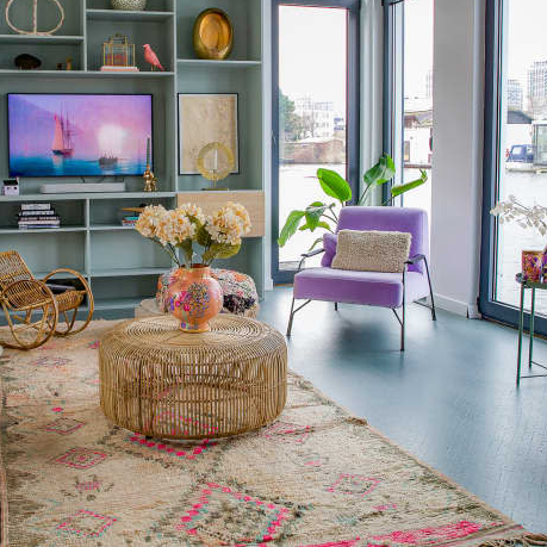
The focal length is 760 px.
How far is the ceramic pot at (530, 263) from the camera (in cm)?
393.9
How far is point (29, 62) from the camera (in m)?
5.797
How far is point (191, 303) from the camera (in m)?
3.389
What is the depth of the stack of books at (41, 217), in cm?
585.5
